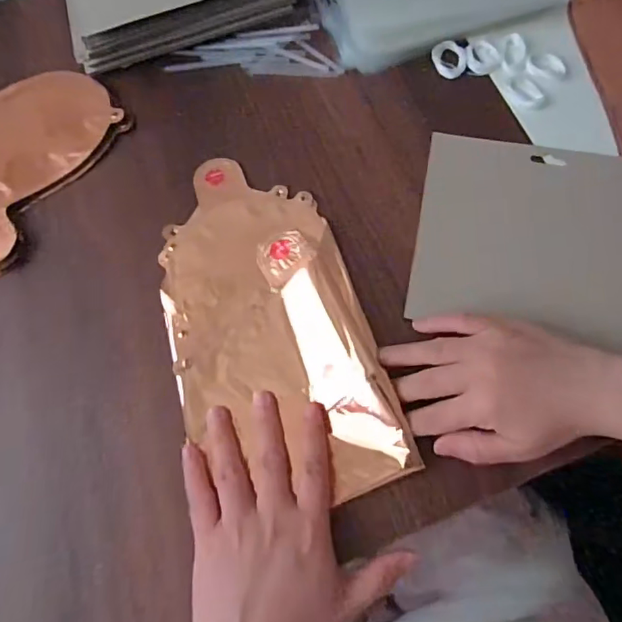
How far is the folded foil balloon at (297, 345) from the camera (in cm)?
37.3
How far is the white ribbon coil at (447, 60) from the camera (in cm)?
47.1
